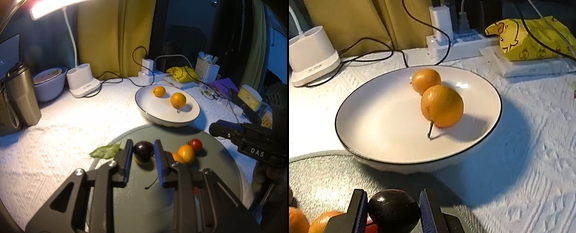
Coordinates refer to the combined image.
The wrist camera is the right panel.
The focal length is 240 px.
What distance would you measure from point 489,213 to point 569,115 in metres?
0.163

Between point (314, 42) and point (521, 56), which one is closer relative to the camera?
point (521, 56)

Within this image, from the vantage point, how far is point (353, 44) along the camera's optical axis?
1.493 feet

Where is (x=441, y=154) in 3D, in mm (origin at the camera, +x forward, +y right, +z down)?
(221, 8, 35)

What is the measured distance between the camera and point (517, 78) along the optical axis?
32.2 cm

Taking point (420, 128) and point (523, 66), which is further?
point (523, 66)

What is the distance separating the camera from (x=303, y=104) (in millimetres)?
334

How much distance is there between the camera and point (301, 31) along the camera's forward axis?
0.399m

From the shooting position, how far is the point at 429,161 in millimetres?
180

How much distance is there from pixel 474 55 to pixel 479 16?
0.226 ft

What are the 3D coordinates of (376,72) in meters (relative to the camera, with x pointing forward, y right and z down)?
(0.387, -0.091, -0.074)

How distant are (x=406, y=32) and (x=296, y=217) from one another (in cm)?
37.8

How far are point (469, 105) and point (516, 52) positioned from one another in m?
0.114

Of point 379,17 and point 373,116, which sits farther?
point 379,17

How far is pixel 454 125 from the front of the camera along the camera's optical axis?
0.252m

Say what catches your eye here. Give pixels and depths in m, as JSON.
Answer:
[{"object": "white plate", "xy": [388, 128], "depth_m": 0.260}, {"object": "yellow bag", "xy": [526, 49], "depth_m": 0.307}, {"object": "power strip", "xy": [458, 41], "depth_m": 0.388}]

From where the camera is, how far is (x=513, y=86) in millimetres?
308

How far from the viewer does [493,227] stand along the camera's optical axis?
166 mm
